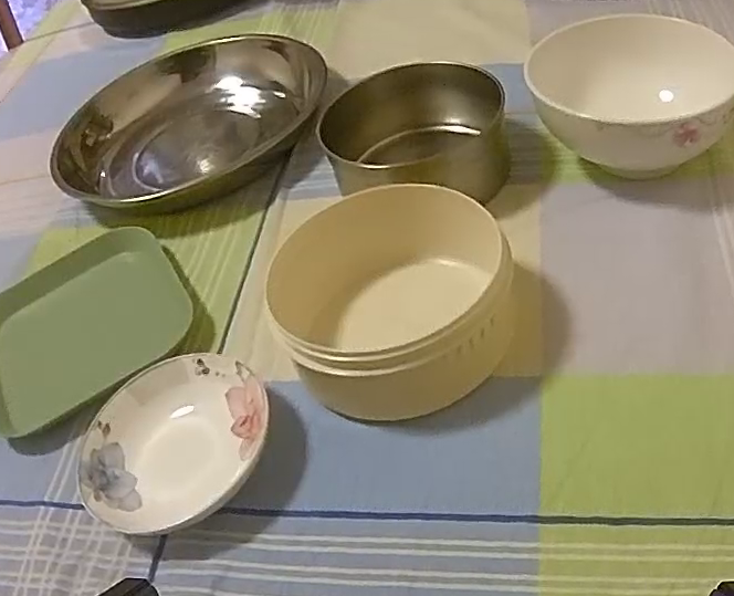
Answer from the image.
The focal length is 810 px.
[request] Say the depth of point [175, 125]. Answer in millimetres. Leave out the unit.
[reply] 611
[request] Where in the image can you see the checked cloth? (Use "missing" if it's out of view.)
[reply] [712, 400]
